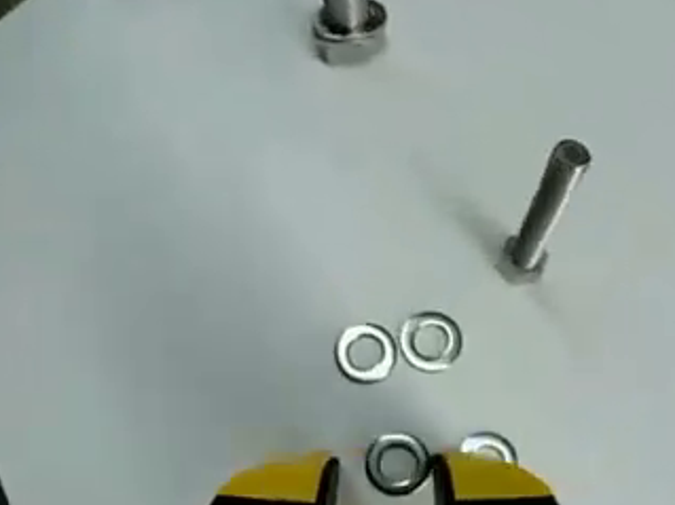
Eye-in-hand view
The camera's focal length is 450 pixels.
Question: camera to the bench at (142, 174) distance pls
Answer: The distance between the lens and the bench at (142, 174) is 7.1 inches.

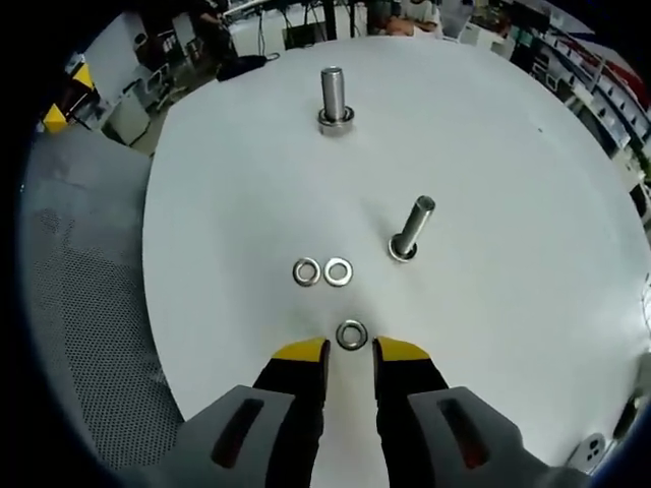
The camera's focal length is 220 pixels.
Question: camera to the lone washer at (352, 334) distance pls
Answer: The distance between the lens and the lone washer at (352, 334) is 4.8 inches.

